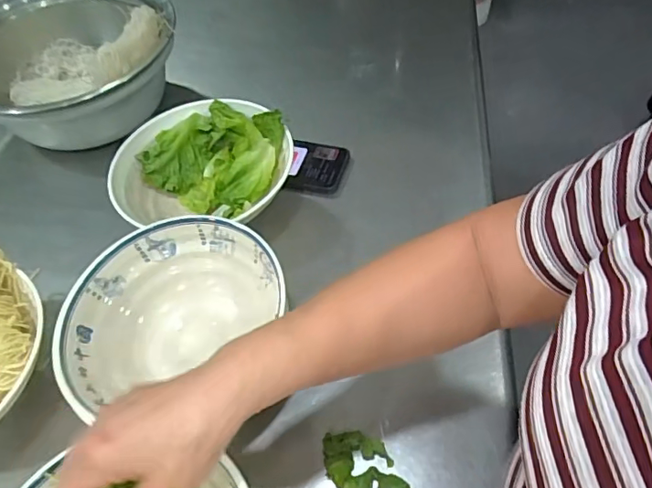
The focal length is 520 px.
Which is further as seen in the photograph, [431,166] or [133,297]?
[431,166]

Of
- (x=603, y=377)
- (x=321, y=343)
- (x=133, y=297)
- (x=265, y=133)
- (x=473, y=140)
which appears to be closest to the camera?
(x=603, y=377)

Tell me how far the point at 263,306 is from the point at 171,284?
104mm

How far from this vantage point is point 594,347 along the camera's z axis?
229 mm

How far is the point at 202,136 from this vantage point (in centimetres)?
67.3

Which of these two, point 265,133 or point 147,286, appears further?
point 265,133

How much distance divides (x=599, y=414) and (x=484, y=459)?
0.310m

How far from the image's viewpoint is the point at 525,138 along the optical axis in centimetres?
176.6

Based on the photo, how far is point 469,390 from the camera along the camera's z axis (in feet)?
1.783

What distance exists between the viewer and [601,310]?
23.4cm

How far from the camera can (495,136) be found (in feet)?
5.837

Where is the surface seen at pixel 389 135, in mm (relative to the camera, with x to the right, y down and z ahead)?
(91, -156, 732)

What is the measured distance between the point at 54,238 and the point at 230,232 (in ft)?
1.028

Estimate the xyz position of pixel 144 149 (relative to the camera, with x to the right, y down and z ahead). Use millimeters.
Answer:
(-236, -125, 682)

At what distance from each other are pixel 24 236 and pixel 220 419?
1.762 ft

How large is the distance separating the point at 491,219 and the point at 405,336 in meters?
0.101

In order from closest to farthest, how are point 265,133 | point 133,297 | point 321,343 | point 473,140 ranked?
point 321,343 < point 133,297 < point 265,133 < point 473,140

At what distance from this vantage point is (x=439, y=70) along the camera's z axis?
0.795 metres

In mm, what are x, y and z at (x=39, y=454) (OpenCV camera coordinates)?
(-281, 206, 535)

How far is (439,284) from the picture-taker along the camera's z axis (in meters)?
0.340

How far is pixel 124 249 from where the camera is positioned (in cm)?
54.9

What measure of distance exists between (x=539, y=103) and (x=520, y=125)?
5.54 inches

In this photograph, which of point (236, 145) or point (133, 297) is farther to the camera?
point (236, 145)
